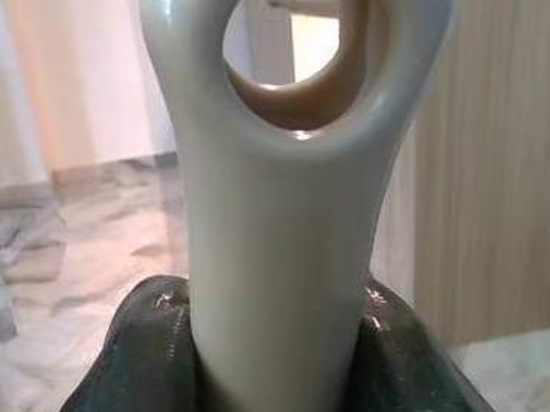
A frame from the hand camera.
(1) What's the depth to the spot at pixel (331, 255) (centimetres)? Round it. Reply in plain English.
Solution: Seen from the camera, the spot at pixel (331, 255) lies at a depth of 6 centimetres.
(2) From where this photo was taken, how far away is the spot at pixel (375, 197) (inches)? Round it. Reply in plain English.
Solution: The spot at pixel (375, 197) appears at a camera distance of 3 inches.
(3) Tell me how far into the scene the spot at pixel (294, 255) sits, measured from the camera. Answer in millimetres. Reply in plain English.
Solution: The camera is separated from the spot at pixel (294, 255) by 62 millimetres.
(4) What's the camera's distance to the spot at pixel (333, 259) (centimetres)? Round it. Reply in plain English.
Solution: The distance from the camera to the spot at pixel (333, 259) is 6 centimetres.
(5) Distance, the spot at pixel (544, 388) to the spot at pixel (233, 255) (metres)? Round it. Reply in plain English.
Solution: The spot at pixel (544, 388) and the spot at pixel (233, 255) are 1.42 metres apart.
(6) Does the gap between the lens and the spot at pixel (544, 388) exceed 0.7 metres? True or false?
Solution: True.
